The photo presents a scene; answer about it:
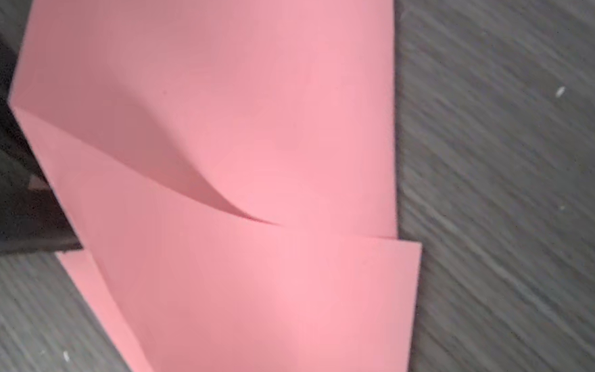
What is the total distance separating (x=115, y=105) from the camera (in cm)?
12.4

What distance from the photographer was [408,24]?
0.418ft

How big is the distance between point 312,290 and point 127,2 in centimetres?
9.5

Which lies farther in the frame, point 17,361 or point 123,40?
point 123,40

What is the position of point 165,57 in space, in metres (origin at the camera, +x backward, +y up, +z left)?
(-0.128, 0.033, 0.037)

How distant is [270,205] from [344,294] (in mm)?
27

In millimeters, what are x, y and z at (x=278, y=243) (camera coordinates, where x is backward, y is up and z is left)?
(-109, -14, 5)

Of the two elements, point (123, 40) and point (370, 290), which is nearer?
point (370, 290)

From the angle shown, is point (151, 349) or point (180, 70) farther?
point (180, 70)

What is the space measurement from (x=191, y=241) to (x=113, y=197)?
2.3 centimetres

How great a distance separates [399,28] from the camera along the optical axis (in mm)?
127

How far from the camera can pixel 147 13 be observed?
0.134 m

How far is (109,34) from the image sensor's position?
0.132 metres

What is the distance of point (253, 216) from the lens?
0.367 ft

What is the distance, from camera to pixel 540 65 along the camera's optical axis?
121 mm

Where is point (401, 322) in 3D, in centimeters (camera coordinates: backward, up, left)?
(-10.2, -2.9, -2.3)

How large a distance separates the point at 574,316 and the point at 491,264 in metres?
0.020

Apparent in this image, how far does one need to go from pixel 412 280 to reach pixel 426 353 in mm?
15

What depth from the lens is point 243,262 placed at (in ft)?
0.354

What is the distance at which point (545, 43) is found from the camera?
123mm
